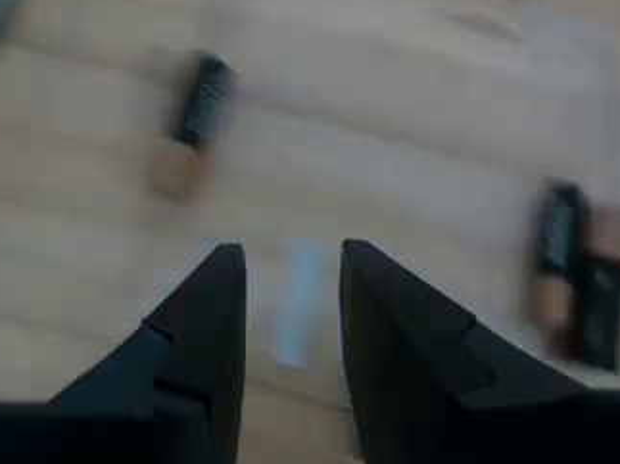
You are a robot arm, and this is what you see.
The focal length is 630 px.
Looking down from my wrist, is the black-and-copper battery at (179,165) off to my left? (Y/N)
Y.
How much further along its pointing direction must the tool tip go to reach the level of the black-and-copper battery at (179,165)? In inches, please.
3.9 inches.
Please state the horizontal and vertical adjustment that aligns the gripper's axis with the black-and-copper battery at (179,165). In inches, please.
Left 0.9 inches; down 0.8 inches.
